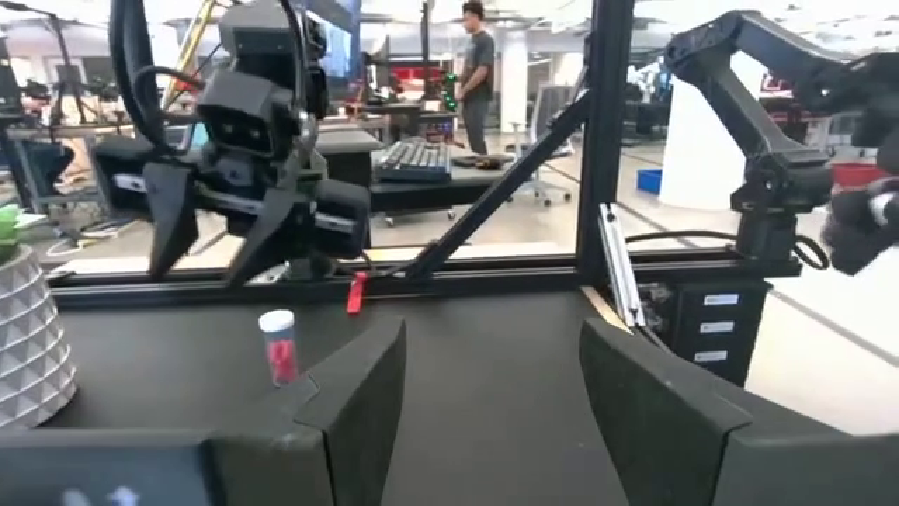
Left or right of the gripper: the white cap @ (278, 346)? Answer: Left.
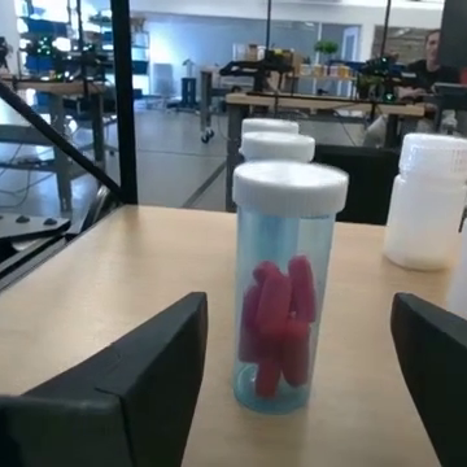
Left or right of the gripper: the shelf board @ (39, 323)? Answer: Left.
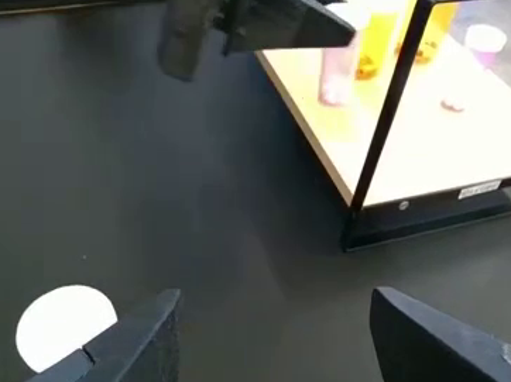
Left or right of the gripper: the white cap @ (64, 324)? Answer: Left.
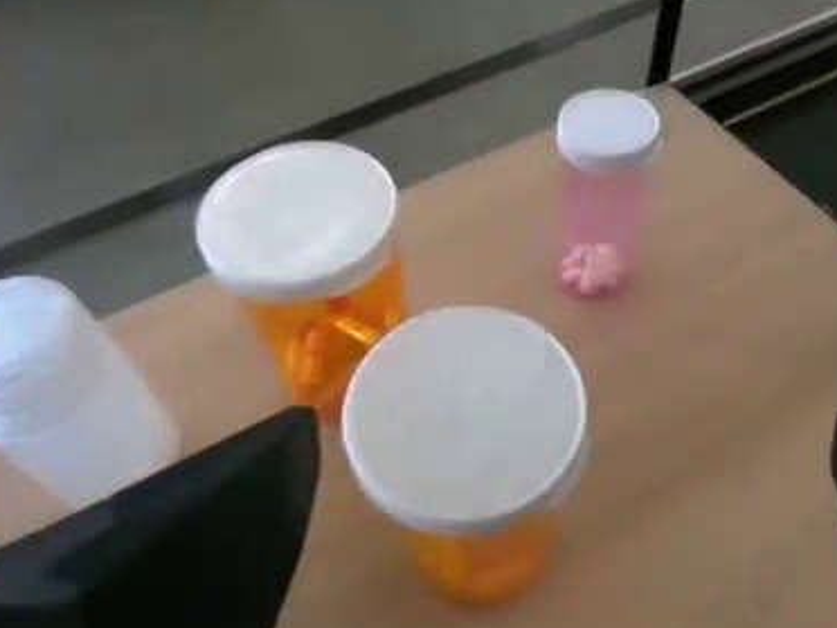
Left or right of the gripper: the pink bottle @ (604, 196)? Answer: Right.
